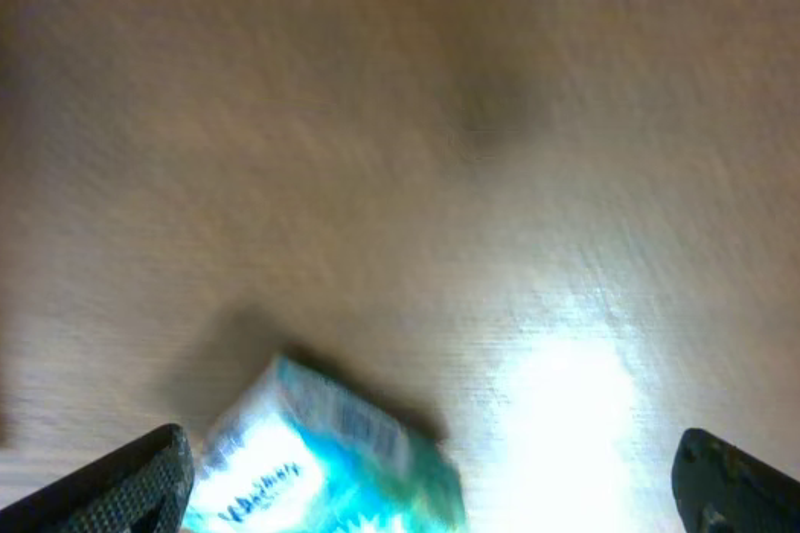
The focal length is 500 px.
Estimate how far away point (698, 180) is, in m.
0.138
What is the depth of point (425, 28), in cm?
11.6
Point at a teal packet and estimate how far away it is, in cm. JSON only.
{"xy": [320, 477], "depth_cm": 13.5}
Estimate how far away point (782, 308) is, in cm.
16.0
